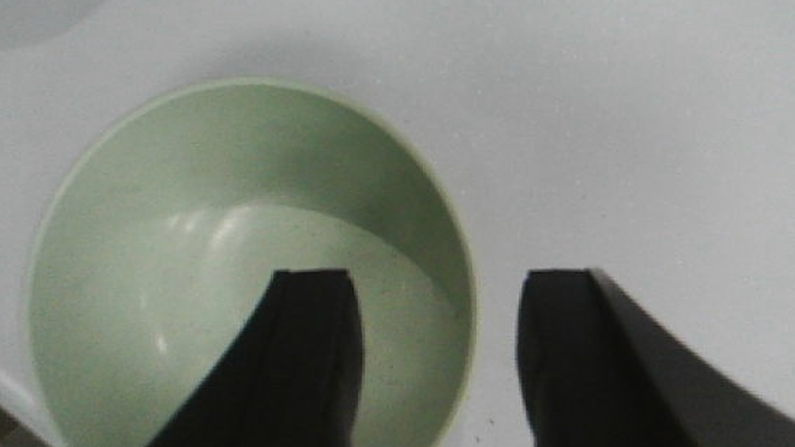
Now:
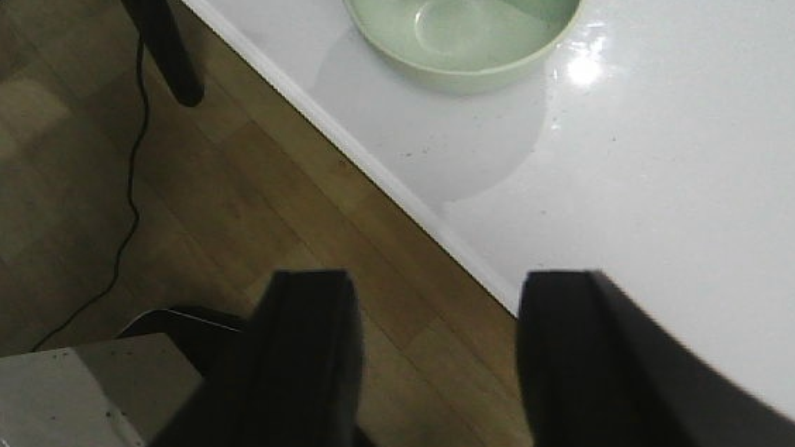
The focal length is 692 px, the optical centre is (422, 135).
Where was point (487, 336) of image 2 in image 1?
hidden
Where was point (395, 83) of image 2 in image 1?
hidden
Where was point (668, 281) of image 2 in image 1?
out of view
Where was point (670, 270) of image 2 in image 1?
out of view
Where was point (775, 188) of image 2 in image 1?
out of view
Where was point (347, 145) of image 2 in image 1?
out of view
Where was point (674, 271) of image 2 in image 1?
out of view
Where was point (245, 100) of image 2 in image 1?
hidden
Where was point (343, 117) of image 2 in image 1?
out of view
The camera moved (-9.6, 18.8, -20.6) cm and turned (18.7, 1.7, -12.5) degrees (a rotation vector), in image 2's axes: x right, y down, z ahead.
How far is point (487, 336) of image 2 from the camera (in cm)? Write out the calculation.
In image 1: hidden, so can't triangulate
Depth: about 104.8 cm
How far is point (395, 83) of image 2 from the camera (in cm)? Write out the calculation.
In image 1: hidden, so can't triangulate
Depth: about 40.9 cm
